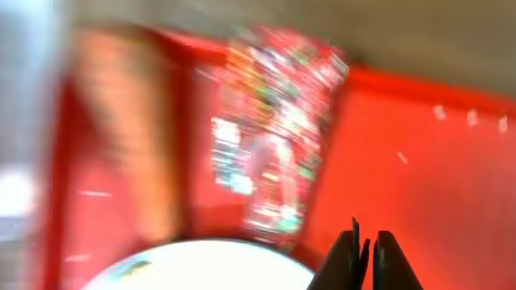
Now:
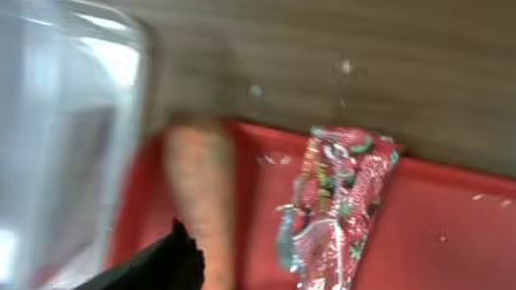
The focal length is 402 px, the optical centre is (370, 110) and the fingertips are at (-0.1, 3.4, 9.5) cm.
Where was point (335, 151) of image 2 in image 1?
[272, 58]
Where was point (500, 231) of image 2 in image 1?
[467, 148]
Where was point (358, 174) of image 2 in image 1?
[300, 85]
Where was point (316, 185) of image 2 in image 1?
[255, 98]
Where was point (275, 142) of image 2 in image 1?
[209, 53]
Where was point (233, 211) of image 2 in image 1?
[168, 129]
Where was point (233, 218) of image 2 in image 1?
[168, 136]
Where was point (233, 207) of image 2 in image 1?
[168, 125]
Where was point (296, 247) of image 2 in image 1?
[240, 167]
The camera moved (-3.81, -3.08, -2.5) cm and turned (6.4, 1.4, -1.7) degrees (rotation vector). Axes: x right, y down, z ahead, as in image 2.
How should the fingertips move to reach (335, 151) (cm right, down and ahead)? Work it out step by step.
Same point in image 1: (272, 58)
Lens distortion: small
With the camera's turn undone = (272, 58) rotated by (-6.4, -1.4, 1.7) degrees = (263, 100)
Disparity in x = 263 - 335 = -72 px
Pixels from centre = 263 - 370 = -107 px
Depth = (focal length * move right - pixels from centre * move ahead) / disparity = (402 * (-3.81) - (-107) * (-2.5)) / (-72) = (-1531.62 - 267.5) / (-72) = -1799.12 / (-72) = 25.0 cm
Right of the camera = (x - centre x) * depth / focal length = (335 - 370) * 25.0 / 402 = -2.2 cm
Down from the camera = (y - centre y) * depth / focal length = (151 - 110) * 25.0 / 402 = 2.5 cm
From the fingertips = (right, down, depth) - fingertips = (-2.2, 2.5, 25.0) - (-0.1, 3.4, 9.5) = (-2.1, -0.9, 15.5) cm
If I closed now, would that point be between the fingertips? no
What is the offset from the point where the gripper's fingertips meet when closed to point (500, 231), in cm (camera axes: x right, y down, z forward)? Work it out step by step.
Same point in image 1: (467, 148)
Lens distortion: small
With the camera's turn undone = (467, 148) rotated by (-6.4, -1.4, 1.7) degrees = (456, 196)
Disparity in x = 456 - 500 = -44 px
Pixels from centre = 456 - 370 = 86 px
Depth = (focal length * move right - pixels from centre * move ahead) / disparity = (402 * (-3.81) - 86 * (-2.5)) / (-44) = (-1531.62 - (-215)) / (-44) = -1316.62 / (-44) = 29.9 cm
Right of the camera = (x - centre x) * depth / focal length = (500 - 370) * 29.9 / 402 = 9.7 cm
Down from the camera = (y - centre y) * depth / focal length = (231 - 110) * 29.9 / 402 = 9.0 cm
From the fingertips = (right, down, depth) - fingertips = (9.7, 9.0, 29.9) - (-0.1, 3.4, 9.5) = (9.8, 5.6, 20.4) cm
If I closed now, would that point be between the fingertips? no
